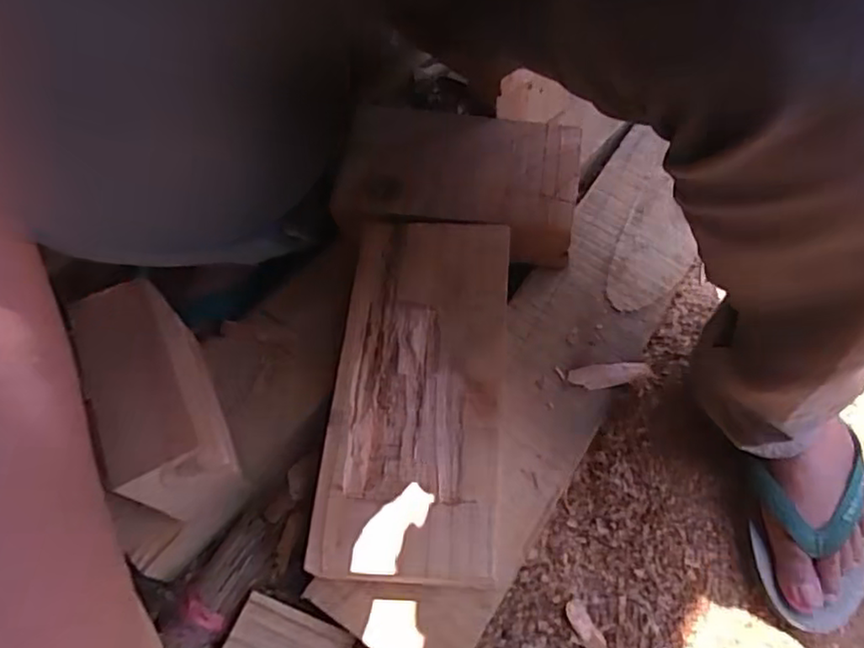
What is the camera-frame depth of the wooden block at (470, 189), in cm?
59.0
